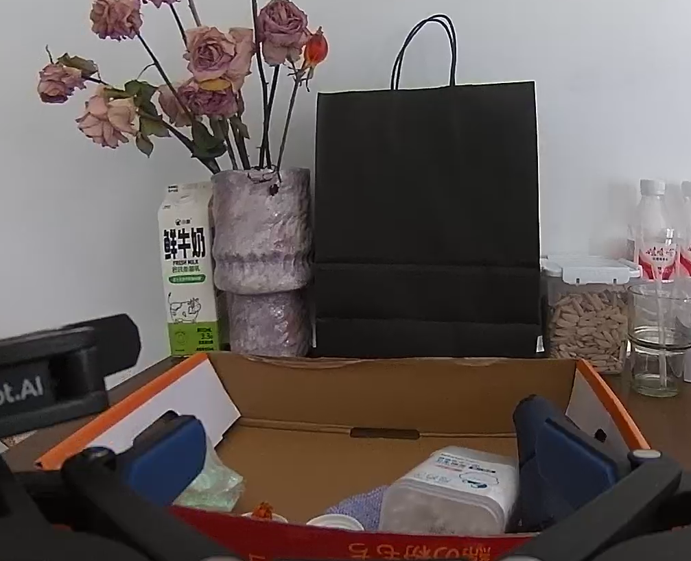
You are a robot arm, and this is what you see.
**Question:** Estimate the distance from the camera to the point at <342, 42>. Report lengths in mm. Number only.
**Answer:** 656

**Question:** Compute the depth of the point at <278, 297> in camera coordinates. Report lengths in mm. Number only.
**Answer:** 631

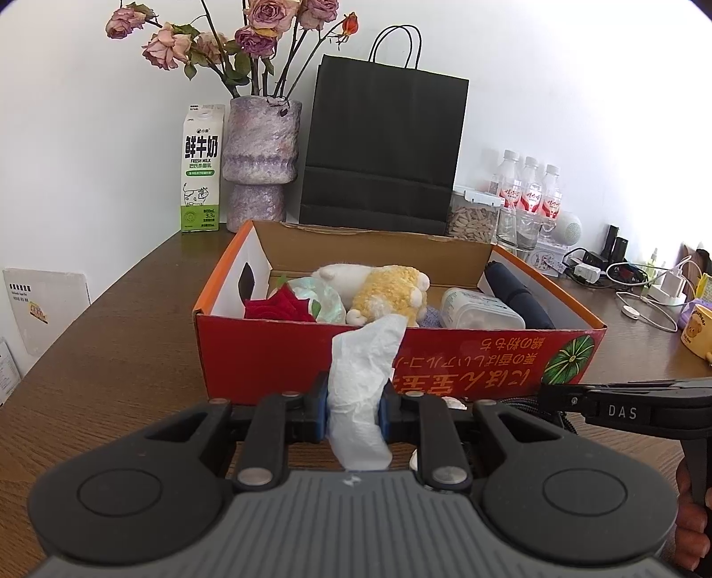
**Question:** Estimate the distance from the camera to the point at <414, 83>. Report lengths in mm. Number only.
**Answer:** 475

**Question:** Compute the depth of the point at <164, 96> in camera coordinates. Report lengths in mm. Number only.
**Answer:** 515

